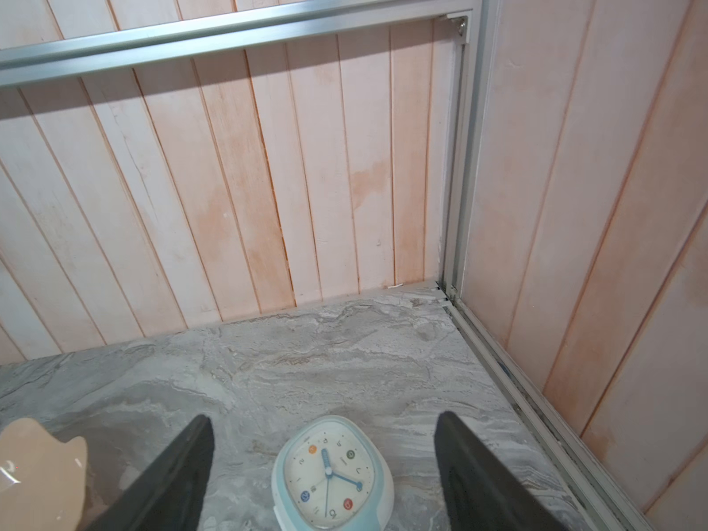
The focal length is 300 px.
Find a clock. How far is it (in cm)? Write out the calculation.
Location: (331, 478)
Edge pixels: (272, 473), (390, 473)
Size in pixels = 390 − 272 = 118 px
Real size ≈ 10.6 cm
Distance from the camera = focal length × real size / size in pixels = 300 × 10.6 / 118 = 26.9 cm
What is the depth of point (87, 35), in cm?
33.8
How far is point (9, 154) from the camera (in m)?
0.394
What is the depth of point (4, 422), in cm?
41.1
